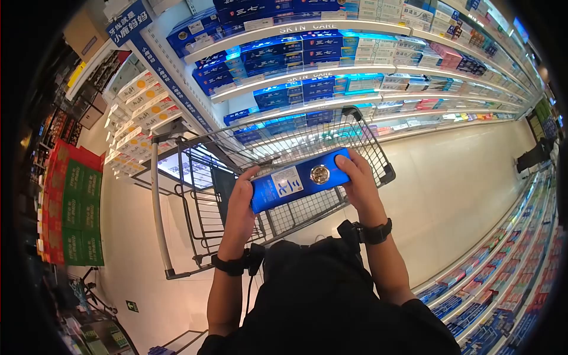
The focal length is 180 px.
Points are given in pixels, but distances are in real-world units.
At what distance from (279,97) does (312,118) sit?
29.0 cm

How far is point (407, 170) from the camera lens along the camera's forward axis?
1315 millimetres

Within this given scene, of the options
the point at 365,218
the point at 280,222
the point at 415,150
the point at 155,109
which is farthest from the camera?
the point at 415,150

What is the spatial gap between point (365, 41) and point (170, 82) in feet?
2.431

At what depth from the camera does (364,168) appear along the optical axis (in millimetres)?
298

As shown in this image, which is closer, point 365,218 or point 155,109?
point 365,218

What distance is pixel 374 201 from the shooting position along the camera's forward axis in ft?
0.948

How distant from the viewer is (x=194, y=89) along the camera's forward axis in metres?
0.548

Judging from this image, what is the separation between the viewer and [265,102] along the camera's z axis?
802mm

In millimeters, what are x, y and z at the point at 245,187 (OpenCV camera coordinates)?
(-78, 6, 293)

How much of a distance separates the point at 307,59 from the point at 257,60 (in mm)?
196

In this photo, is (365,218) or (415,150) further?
(415,150)

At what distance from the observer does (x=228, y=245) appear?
28.9 centimetres

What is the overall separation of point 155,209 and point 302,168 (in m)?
0.471

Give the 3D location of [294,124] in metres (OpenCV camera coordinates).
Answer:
(0.008, -0.356, 1.061)

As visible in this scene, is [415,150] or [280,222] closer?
[280,222]

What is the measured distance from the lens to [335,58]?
1.987ft

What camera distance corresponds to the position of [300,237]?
1.338 meters

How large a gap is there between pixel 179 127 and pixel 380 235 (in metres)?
0.903

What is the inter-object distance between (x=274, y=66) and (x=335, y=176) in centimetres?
56.0

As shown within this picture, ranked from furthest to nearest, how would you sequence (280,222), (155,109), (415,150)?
(415,150) → (280,222) → (155,109)

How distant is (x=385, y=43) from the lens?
20.71 inches

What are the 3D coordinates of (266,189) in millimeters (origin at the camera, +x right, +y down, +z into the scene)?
(-43, 10, 298)
